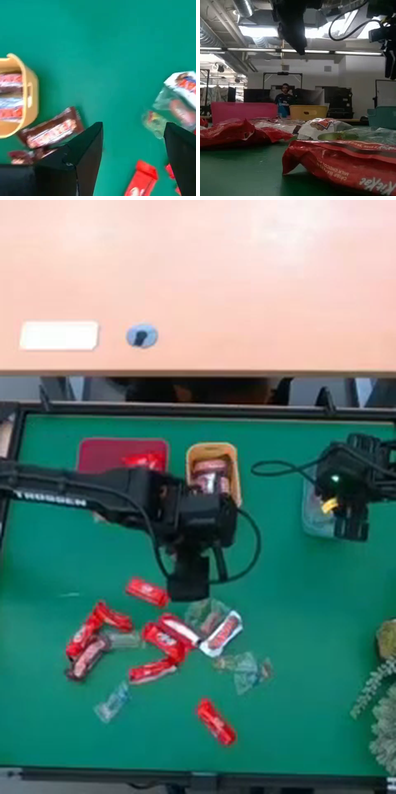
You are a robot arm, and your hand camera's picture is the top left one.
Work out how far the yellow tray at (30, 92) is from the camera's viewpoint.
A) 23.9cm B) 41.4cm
A
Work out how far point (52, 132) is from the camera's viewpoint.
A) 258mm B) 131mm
A
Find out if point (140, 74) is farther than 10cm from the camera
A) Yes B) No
A
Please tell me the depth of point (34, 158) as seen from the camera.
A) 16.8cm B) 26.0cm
B
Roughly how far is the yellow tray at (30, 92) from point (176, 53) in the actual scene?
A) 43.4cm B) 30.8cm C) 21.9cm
C
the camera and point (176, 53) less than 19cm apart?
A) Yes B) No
B
